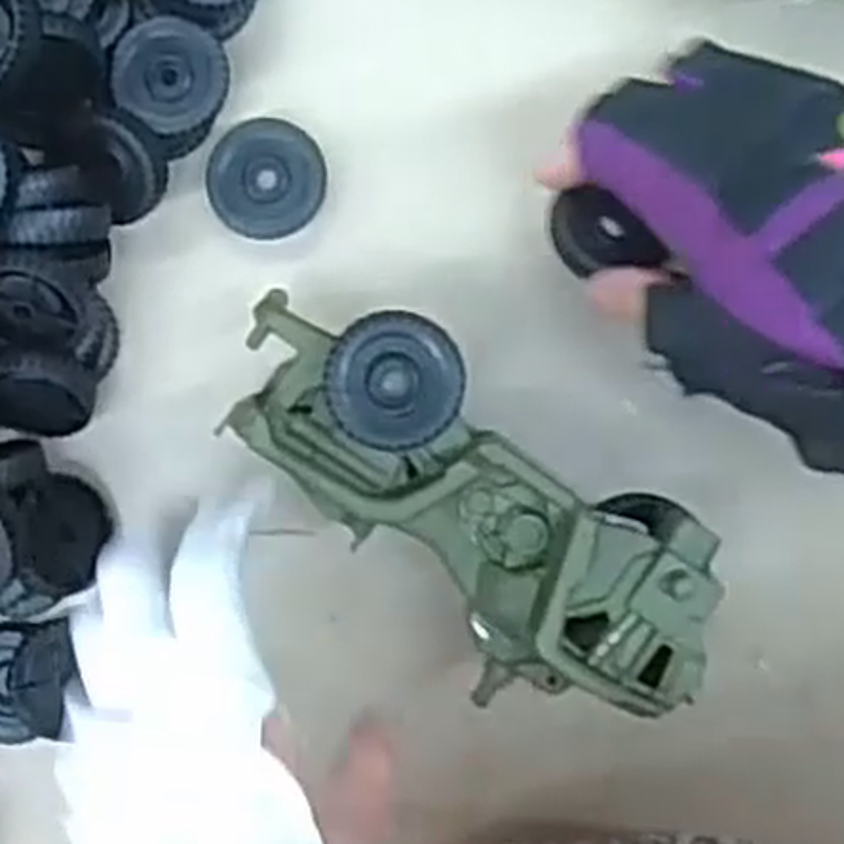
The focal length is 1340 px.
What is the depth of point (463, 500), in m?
0.427
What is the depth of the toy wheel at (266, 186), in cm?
50.5
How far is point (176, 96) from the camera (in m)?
0.484
